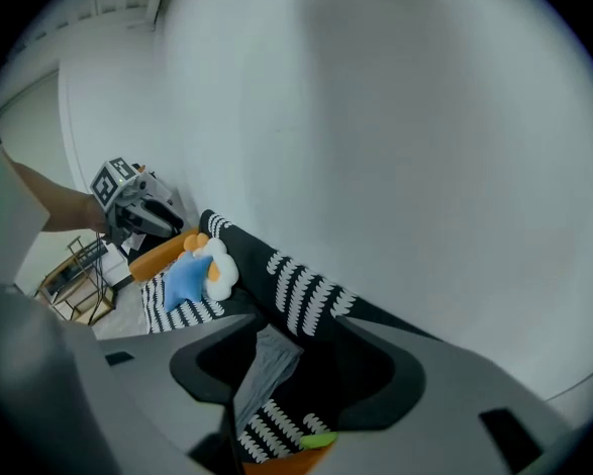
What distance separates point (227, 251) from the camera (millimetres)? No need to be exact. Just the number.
721

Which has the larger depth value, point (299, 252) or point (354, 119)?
point (299, 252)

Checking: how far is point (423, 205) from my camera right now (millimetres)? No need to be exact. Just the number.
192

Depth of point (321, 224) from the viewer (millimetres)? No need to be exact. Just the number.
360

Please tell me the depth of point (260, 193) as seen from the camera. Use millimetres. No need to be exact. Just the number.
491

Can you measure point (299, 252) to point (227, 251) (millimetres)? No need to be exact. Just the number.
430

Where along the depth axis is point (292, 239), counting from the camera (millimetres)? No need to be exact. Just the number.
465

